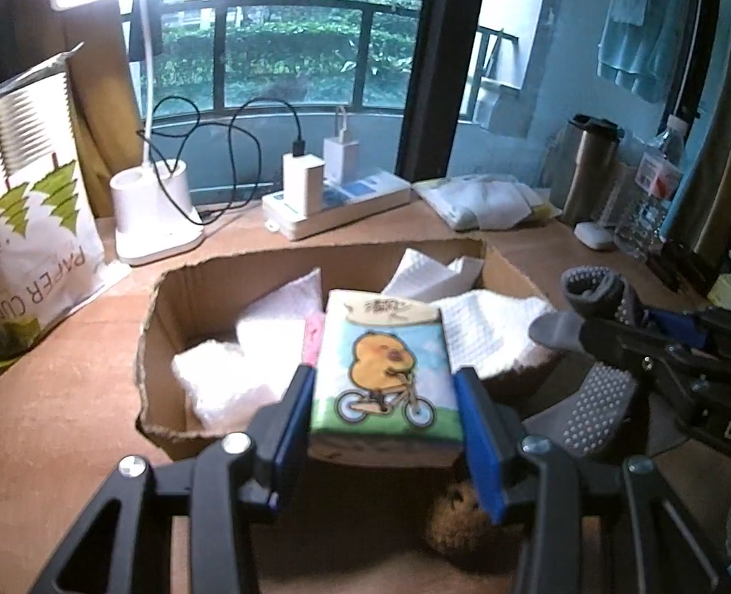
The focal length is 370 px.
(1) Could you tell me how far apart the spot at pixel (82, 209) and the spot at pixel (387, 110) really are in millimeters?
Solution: 507 millimeters
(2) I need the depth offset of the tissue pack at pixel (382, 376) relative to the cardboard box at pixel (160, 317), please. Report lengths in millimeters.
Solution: -98 millimeters
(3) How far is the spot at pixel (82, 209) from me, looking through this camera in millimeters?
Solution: 242 millimeters
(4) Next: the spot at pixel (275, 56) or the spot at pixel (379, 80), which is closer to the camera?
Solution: The spot at pixel (275, 56)
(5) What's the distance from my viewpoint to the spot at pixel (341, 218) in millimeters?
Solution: 414 millimeters
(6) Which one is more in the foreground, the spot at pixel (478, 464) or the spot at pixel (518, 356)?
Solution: The spot at pixel (478, 464)
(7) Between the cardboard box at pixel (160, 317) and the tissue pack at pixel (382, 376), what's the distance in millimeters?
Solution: 169 millimeters
